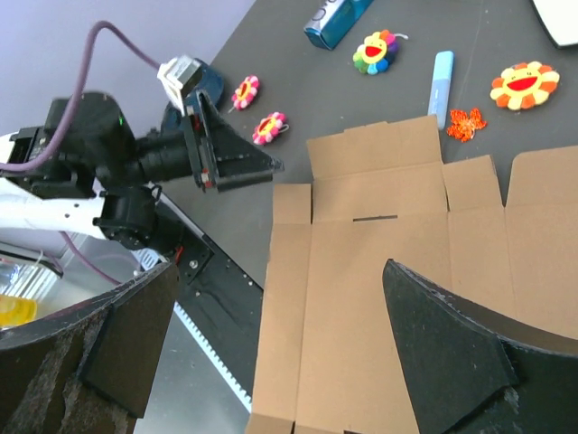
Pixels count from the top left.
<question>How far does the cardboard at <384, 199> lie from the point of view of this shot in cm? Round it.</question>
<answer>~47 cm</answer>
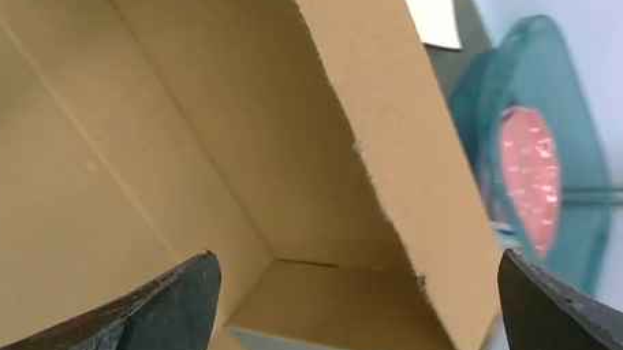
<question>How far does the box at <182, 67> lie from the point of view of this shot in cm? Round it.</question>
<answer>~30 cm</answer>
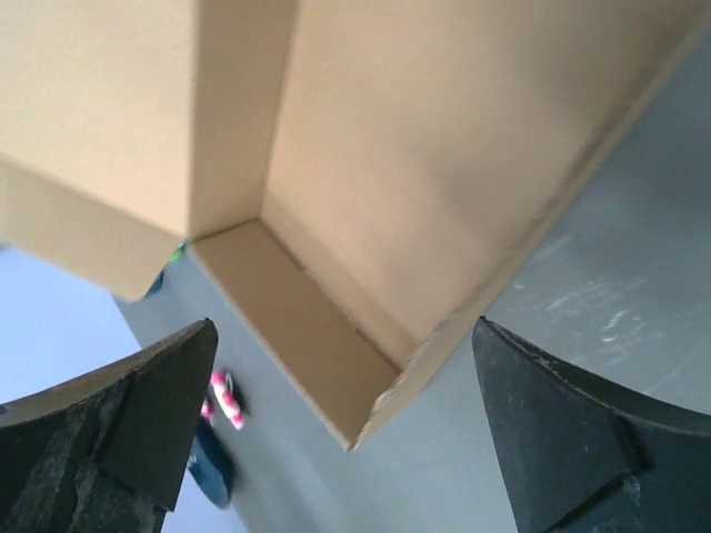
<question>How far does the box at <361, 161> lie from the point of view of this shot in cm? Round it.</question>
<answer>~25 cm</answer>
